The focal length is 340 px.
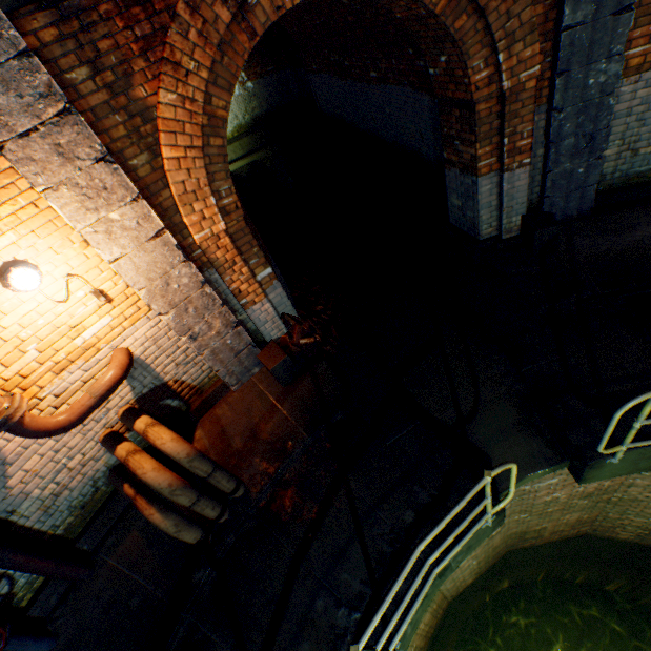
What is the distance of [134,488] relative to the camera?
3858 millimetres

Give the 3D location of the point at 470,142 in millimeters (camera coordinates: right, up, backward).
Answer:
(2008, 2531, -4651)

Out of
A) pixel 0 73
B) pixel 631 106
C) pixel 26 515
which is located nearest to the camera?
pixel 0 73

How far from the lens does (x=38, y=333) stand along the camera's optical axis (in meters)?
3.32

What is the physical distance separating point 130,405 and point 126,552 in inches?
68.1

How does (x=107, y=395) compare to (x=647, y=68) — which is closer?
(x=107, y=395)

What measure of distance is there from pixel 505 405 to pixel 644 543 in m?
5.35

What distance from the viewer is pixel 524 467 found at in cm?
392

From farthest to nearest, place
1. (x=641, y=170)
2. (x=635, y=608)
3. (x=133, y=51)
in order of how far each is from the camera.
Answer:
(x=635, y=608) → (x=641, y=170) → (x=133, y=51)

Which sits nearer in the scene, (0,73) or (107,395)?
(0,73)

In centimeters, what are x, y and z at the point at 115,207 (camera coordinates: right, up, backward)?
(-202, 113, -324)

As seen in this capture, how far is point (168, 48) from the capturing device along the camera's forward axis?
9.77ft

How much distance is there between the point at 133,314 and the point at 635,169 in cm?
686

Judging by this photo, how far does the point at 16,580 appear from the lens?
3511 mm

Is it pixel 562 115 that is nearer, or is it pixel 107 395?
pixel 107 395

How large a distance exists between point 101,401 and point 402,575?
325 cm

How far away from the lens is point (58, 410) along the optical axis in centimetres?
361

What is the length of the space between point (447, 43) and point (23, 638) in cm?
776

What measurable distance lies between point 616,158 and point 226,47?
5.12 metres

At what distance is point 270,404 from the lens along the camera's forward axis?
4.93 meters

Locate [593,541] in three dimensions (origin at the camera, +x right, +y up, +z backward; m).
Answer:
(5.63, -4.53, -7.02)

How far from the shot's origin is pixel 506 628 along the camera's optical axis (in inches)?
402

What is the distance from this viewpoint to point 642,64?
12.6 feet
